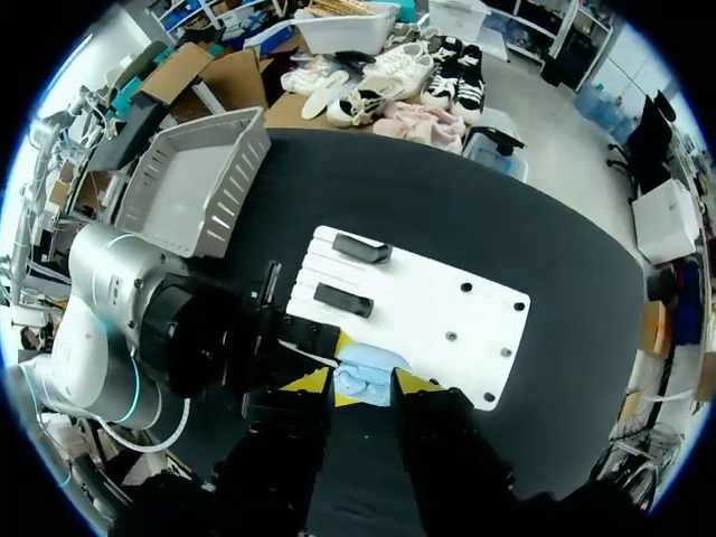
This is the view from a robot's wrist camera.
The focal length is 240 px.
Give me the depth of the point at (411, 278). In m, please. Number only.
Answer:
0.276
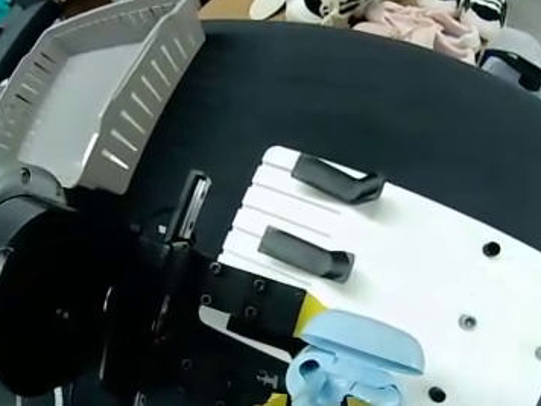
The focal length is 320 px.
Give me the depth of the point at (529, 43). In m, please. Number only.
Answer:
1.050
